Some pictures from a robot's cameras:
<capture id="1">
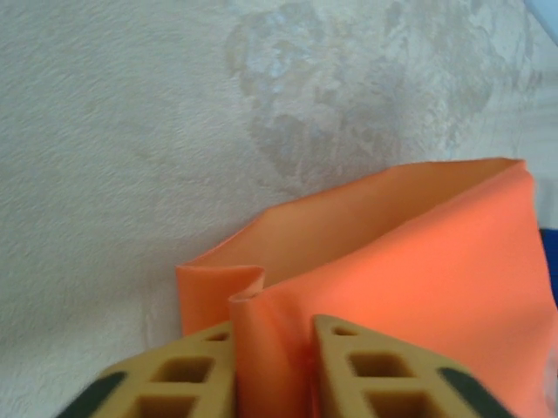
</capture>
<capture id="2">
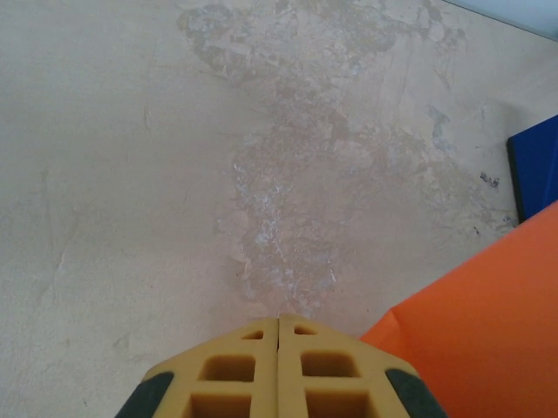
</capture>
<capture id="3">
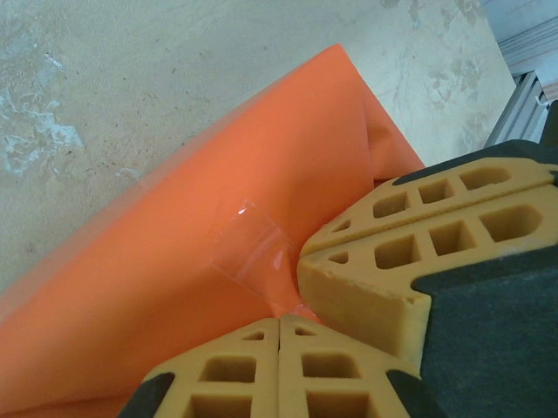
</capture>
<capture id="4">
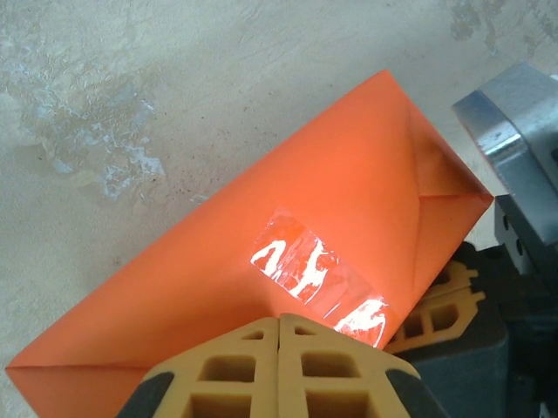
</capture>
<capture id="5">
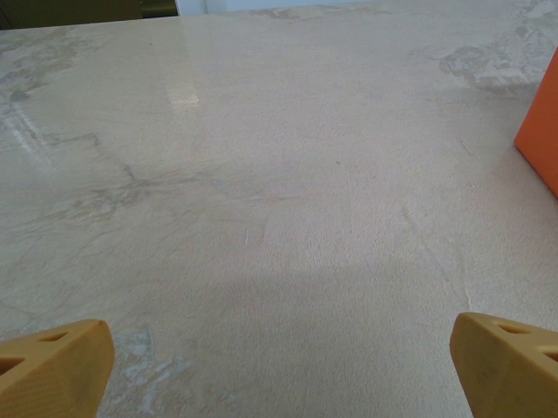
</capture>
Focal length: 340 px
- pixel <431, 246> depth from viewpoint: 18 centimetres
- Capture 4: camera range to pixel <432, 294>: 13 centimetres
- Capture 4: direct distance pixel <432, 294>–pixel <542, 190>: 6 centimetres
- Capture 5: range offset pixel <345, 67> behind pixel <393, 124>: 5 centimetres
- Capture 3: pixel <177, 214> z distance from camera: 8 centimetres
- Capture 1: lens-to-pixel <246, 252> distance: 12 centimetres
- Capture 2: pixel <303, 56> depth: 33 centimetres
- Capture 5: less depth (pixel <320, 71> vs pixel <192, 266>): Pixel <192, 266>
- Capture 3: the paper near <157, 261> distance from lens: 8 centimetres
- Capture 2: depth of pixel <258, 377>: 6 centimetres
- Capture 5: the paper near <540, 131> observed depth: 20 centimetres
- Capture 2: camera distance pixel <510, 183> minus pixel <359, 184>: 9 centimetres
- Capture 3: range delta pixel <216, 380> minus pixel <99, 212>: -13 centimetres
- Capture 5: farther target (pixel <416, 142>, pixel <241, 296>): Pixel <416, 142>
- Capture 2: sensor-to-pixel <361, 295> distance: 27 centimetres
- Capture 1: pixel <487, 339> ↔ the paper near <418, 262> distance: 6 centimetres
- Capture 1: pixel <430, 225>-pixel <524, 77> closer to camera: Pixel <430, 225>
